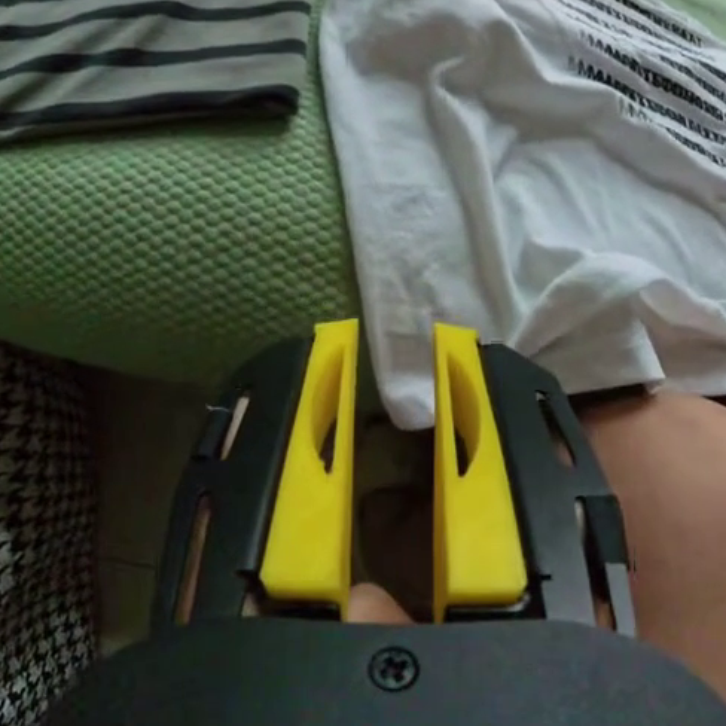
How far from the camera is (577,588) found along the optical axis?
60mm

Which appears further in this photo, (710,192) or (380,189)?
(710,192)

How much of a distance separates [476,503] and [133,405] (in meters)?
0.68

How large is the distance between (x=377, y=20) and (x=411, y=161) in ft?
0.37

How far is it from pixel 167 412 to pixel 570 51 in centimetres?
68.7

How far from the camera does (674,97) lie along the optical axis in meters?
0.26

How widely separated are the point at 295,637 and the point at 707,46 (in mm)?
617

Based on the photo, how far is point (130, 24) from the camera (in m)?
0.19

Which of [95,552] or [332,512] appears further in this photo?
[95,552]

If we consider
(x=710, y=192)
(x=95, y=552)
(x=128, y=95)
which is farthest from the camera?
(x=95, y=552)

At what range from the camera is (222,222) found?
8.01 inches

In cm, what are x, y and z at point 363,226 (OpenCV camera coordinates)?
(0.0, -6.6, 19.9)

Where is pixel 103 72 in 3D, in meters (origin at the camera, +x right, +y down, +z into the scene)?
(-0.158, -0.168, 0.186)

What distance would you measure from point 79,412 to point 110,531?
21.9 centimetres

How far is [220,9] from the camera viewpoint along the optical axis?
0.663 feet

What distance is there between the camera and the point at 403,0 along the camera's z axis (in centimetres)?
21.4

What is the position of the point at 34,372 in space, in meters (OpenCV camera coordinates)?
(-0.381, 0.013, 0.406)

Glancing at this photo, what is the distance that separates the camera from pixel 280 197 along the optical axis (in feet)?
0.68

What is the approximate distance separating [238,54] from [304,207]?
107 millimetres

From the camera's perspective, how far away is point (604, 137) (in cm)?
23.8

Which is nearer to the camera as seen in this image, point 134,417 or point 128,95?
point 128,95

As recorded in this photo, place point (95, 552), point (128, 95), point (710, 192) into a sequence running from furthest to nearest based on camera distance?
1. point (95, 552)
2. point (710, 192)
3. point (128, 95)

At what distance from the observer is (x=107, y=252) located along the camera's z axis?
0.652 feet
